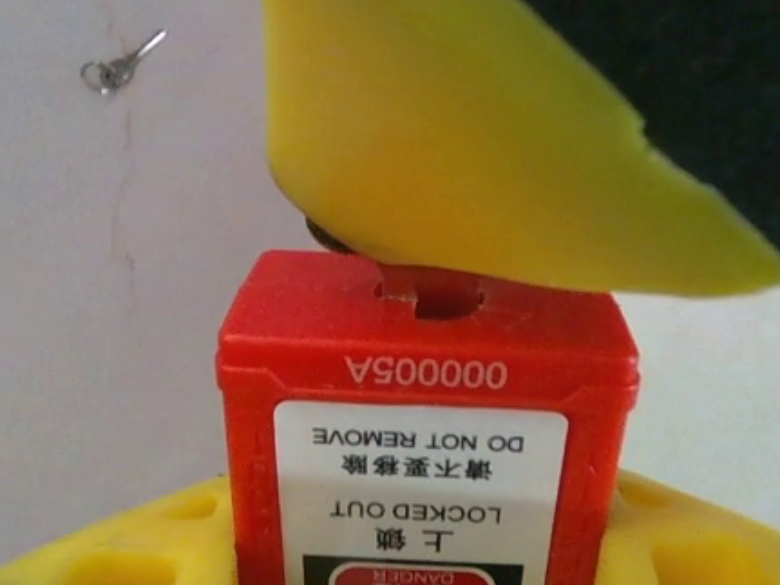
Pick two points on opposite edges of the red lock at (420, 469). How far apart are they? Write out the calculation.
Physical size ≈ 3.7 cm
Endpoints: (230, 459), (613, 480)
Apparent size = √((613 − 230)² + (480 − 459)²) = 384 px
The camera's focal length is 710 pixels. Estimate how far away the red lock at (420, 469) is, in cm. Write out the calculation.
Depth = focal length × physical size ÷ apparent size = 710 × 3.7 ÷ 384 = 6.8 cm
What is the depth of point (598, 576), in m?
0.067
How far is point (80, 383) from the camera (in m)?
0.234
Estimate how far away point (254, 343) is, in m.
0.064
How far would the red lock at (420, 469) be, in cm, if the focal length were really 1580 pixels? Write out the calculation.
Depth = focal length × physical size ÷ apparent size = 1580 × 3.7 ÷ 384 = 15.2 cm
